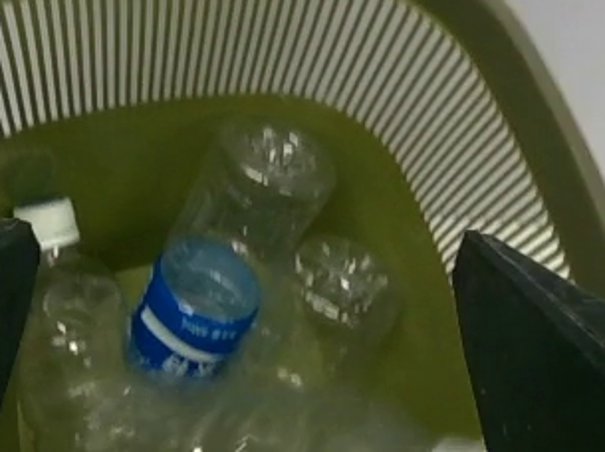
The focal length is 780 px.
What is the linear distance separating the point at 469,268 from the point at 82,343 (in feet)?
1.000

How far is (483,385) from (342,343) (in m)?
0.273

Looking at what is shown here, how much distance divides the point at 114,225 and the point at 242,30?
6.28 inches

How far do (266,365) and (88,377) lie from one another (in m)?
0.092

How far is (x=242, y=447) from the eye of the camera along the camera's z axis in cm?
38.7

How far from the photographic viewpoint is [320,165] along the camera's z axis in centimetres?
38.6

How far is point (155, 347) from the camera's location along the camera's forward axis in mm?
421

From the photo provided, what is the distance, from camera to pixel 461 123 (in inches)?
12.70

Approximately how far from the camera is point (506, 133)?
29.8 cm

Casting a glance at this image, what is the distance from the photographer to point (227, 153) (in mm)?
374

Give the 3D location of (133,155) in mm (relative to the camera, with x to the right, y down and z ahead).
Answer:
(-86, -36, 391)

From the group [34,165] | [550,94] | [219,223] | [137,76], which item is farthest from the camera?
[219,223]

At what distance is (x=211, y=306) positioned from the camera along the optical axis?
0.410 m

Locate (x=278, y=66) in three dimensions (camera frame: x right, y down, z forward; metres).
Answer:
(-0.011, -0.073, 0.354)

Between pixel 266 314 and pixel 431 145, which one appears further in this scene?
pixel 266 314

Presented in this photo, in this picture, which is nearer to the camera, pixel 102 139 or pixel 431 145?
pixel 431 145

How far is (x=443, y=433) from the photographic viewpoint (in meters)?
0.364

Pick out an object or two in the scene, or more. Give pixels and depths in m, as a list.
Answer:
- blue label (191,306): 0.408 m
- bin (159,28): 0.317 m
